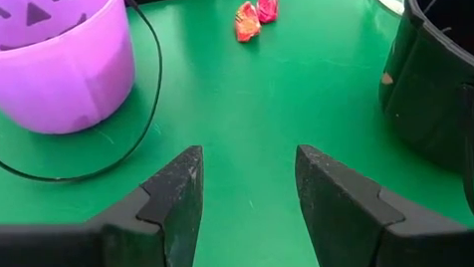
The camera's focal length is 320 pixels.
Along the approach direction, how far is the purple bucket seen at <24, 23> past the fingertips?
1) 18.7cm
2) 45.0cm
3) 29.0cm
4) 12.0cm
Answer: 3)
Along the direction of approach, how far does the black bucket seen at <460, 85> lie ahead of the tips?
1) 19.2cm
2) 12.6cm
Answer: 2)
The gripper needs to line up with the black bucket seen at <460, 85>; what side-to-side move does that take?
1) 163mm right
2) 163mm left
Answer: 1)
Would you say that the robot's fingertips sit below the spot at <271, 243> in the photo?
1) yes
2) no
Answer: 2)
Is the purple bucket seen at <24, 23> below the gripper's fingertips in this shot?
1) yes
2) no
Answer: 2)
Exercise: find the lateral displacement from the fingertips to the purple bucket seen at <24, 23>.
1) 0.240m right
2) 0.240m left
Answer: 2)
